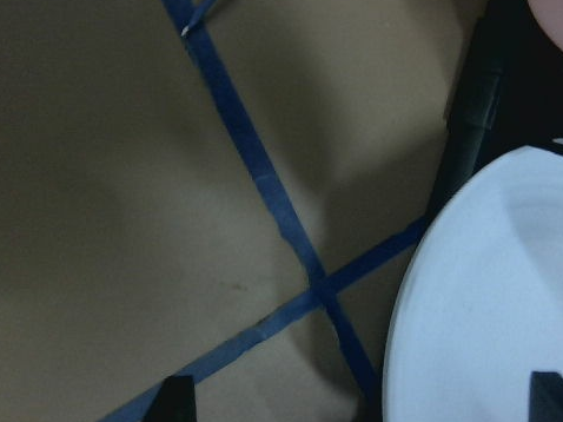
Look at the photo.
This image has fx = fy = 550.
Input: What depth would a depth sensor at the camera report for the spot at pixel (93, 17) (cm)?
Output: 19.1 cm
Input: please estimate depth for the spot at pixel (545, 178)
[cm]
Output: 23.7 cm
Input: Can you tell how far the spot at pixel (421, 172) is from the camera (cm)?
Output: 24.3 cm
